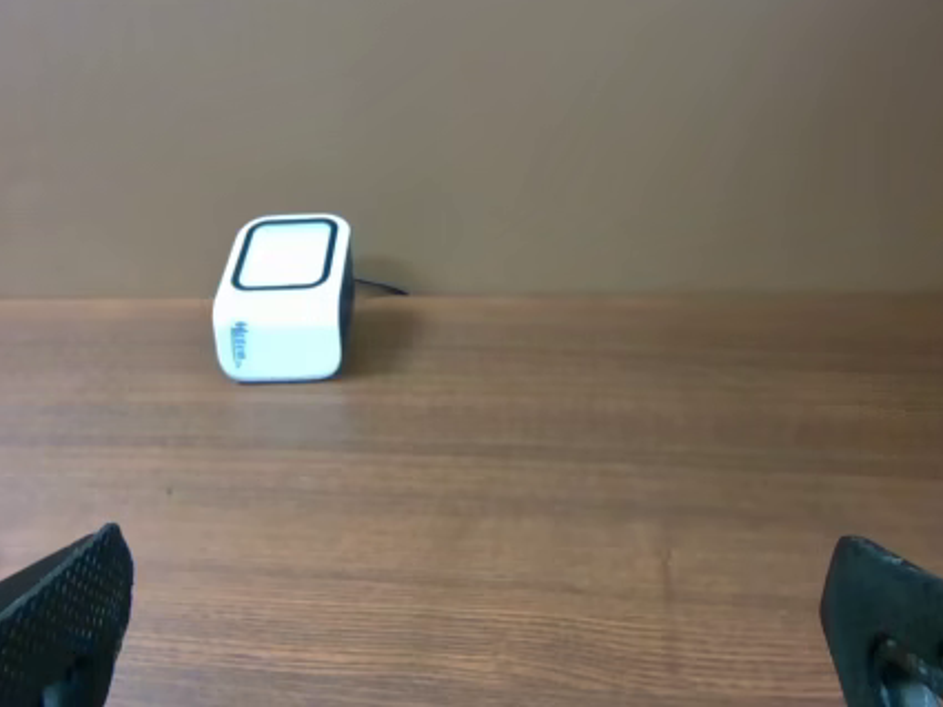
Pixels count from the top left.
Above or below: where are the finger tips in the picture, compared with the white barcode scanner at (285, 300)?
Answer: below
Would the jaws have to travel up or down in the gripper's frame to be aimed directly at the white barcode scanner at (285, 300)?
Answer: down
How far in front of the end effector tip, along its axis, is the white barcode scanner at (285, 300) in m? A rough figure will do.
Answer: around 0.39 m
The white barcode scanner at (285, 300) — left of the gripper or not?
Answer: yes
